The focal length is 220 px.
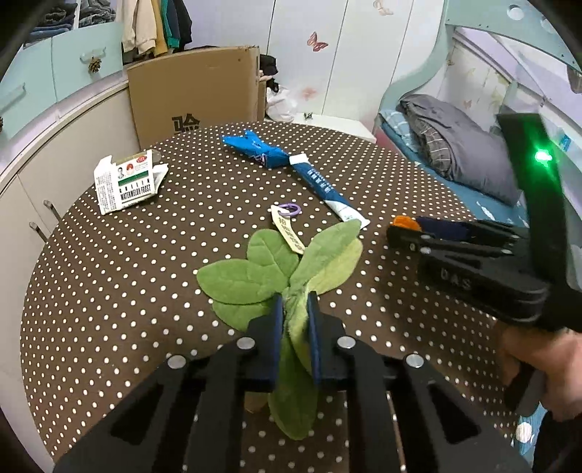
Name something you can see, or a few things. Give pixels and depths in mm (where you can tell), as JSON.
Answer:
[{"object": "green plush leaf toy", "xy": [262, 269], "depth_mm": 151}, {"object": "purple ring", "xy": [292, 209]}]

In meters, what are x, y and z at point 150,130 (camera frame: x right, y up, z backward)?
(-0.528, 0.415, -0.626)

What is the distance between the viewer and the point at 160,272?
146mm

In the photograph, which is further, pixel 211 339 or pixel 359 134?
pixel 359 134

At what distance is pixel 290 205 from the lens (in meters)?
0.202

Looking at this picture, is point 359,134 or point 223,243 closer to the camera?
point 223,243

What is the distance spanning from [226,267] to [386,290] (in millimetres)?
121

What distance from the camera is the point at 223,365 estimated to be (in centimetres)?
6.3

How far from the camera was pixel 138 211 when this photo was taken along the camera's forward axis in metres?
0.181

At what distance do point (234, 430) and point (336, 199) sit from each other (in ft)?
0.636

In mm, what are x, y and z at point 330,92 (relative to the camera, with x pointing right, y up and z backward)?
(243, 959, -1182)

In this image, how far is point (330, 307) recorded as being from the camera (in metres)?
0.147

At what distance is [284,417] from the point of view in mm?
90

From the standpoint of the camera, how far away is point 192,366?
0.066 m

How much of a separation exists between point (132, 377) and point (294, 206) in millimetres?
190

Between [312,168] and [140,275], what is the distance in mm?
188

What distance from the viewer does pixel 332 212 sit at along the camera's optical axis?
0.207m

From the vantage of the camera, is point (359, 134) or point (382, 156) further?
point (359, 134)
